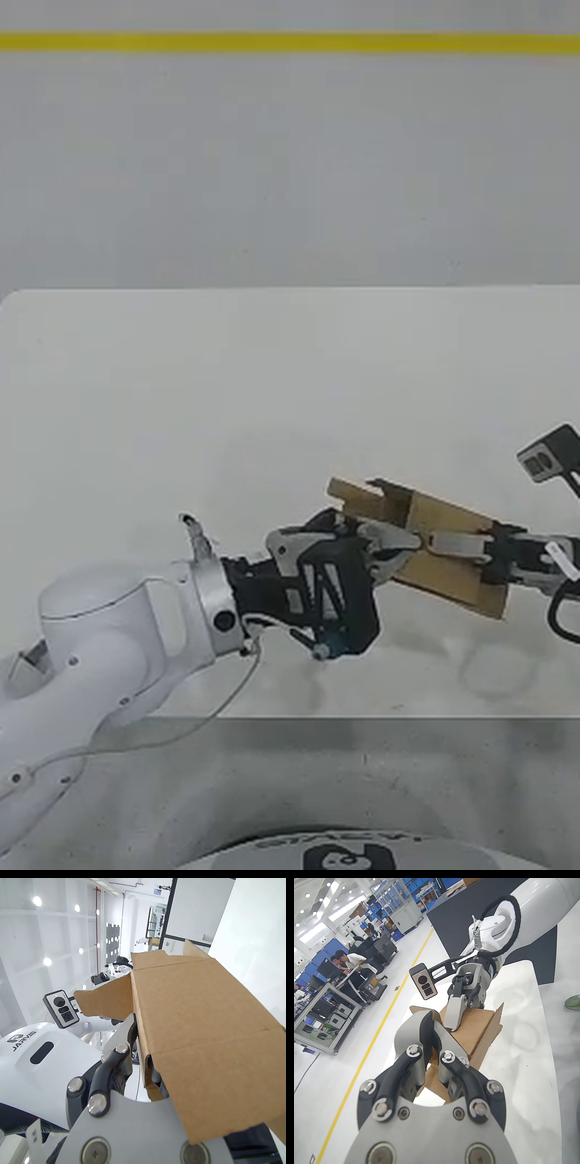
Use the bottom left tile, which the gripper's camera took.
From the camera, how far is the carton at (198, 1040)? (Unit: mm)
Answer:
That's 70 mm.
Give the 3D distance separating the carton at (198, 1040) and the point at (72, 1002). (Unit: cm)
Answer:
Somewhere around 26.3 cm.
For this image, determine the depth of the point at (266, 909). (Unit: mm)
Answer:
Maybe 261 mm.
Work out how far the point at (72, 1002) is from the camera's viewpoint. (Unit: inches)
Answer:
Looks like 10.4 in.
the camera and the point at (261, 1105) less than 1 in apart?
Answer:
no
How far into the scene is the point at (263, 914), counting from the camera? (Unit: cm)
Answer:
27.0 cm.
